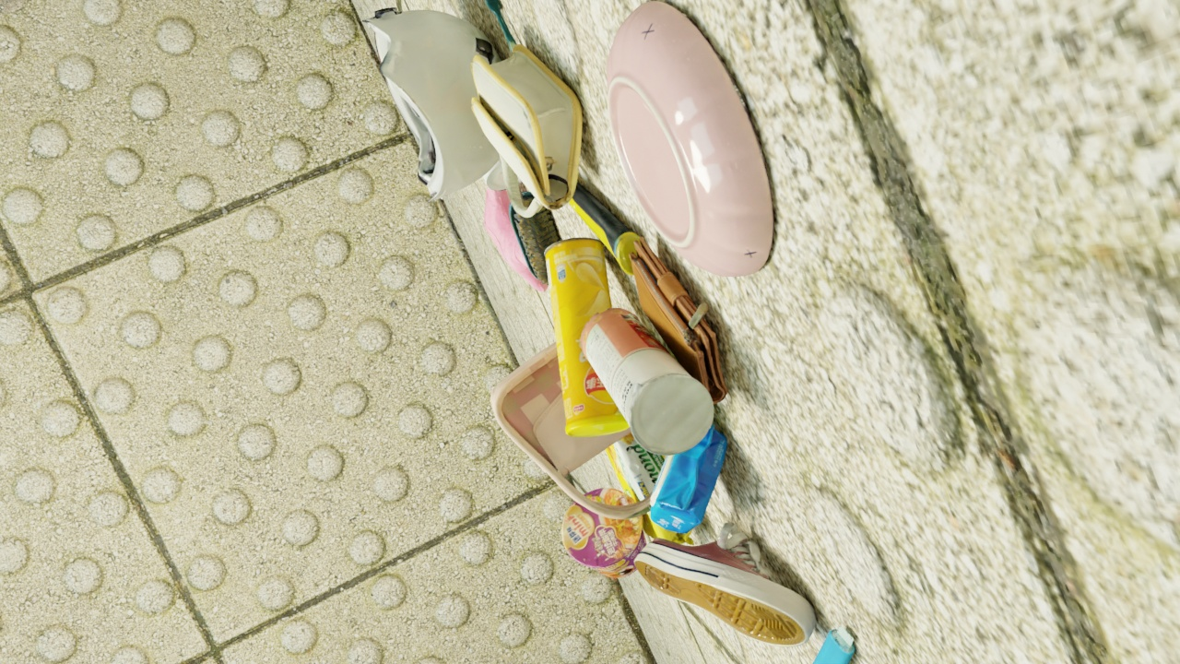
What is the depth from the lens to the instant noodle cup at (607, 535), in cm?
116.7
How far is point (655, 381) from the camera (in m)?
0.747
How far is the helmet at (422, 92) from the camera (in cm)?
105.8
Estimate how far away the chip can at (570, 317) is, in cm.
93.6
